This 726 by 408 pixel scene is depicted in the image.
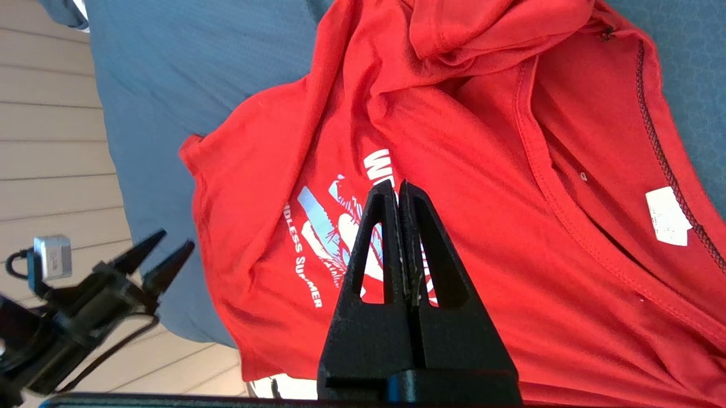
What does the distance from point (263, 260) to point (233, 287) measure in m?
0.080

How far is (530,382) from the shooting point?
26.7 cm

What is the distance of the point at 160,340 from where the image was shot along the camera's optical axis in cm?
131.8

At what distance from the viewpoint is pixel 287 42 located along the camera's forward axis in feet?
1.258

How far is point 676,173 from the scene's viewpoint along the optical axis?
19.7 cm

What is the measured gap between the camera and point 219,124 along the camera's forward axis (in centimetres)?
47.9

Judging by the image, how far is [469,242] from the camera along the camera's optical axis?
266 mm

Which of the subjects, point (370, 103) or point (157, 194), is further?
point (157, 194)

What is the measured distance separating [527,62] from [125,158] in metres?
0.732

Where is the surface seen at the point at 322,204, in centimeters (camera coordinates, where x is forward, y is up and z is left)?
(36.8, 0.1, 4.0)

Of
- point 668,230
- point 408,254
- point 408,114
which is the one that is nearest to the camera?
point 408,254

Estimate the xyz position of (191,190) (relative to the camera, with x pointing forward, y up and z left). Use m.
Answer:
(0.545, 0.022, 0.253)

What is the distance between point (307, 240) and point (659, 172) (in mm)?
298

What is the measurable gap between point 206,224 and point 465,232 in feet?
1.265

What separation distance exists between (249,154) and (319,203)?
0.385 feet

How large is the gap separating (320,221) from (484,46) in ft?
0.733

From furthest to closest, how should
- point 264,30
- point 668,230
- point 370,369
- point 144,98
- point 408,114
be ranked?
1. point 144,98
2. point 264,30
3. point 408,114
4. point 668,230
5. point 370,369

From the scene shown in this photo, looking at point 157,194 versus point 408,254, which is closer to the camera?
point 408,254

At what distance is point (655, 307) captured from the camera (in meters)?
0.213

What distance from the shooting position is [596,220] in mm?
220

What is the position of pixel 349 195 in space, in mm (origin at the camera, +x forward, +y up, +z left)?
(336, 8, 12)

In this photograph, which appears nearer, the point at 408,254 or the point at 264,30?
the point at 408,254

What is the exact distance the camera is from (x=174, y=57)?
53.9 centimetres
